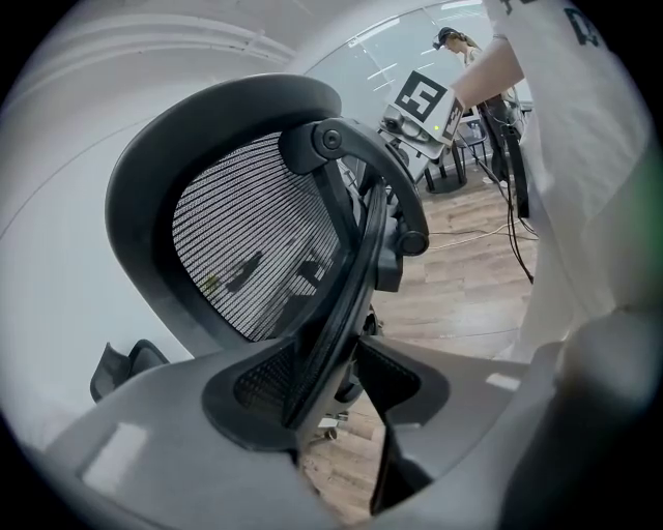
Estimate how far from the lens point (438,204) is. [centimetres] 151 centimetres
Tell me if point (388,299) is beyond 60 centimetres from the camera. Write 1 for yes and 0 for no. 1
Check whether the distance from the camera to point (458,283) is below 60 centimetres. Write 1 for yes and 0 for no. 0
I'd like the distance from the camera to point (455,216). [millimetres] 1245 millimetres
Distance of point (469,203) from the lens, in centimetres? 122 centimetres
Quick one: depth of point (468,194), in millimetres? 1301 millimetres
